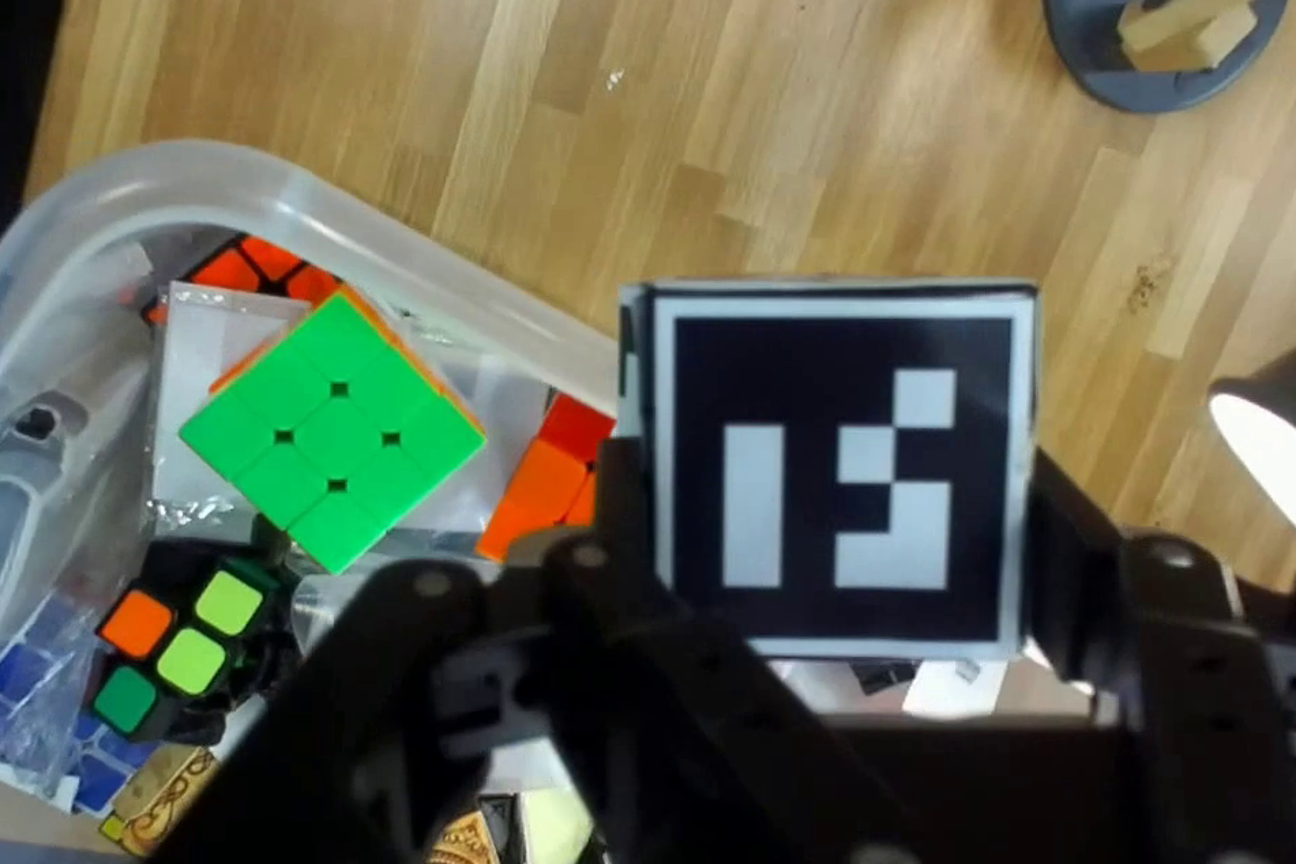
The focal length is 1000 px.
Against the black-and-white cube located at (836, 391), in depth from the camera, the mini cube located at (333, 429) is farther.
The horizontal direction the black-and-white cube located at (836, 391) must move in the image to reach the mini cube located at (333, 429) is left.
